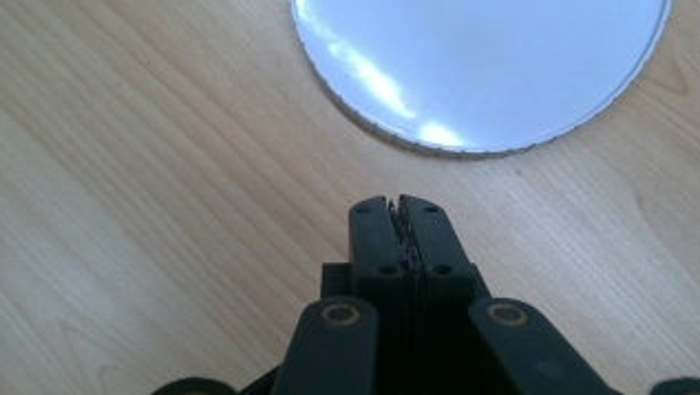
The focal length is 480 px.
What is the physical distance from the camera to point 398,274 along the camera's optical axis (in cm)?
8.2

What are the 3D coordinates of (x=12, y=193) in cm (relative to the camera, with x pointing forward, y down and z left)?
(24.0, -0.2, 17.0)

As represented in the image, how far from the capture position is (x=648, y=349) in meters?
0.210

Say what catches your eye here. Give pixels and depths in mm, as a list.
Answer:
- white disc (482,34): 215 mm

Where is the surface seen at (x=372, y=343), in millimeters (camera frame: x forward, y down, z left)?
(66, 20, -3)

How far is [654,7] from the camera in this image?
209 mm

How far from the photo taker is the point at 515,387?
0.056 meters

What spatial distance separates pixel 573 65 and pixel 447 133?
0.062 m

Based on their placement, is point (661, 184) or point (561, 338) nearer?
point (561, 338)

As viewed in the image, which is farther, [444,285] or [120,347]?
[120,347]

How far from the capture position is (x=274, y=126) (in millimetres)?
230

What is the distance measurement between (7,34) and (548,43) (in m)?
0.264

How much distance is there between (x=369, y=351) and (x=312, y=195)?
16.6 centimetres

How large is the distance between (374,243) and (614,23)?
7.16 inches

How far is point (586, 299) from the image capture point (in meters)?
0.213

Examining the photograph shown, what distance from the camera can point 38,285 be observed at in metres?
0.236

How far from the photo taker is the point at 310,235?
226mm

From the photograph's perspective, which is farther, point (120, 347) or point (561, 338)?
point (120, 347)
